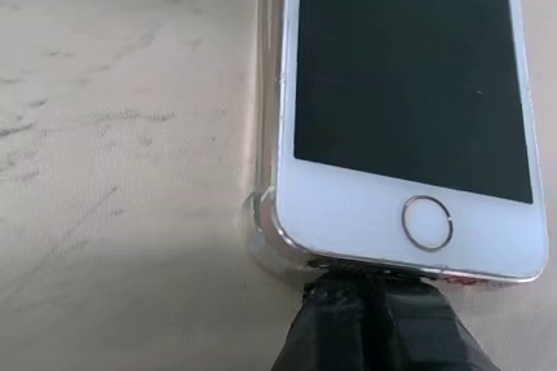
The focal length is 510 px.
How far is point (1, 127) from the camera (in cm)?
8.1
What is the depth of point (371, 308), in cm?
8.4
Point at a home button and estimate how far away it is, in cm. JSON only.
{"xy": [427, 221], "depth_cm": 9.2}
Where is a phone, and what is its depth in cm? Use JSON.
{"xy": [398, 157], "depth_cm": 9.3}
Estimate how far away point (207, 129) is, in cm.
9.2
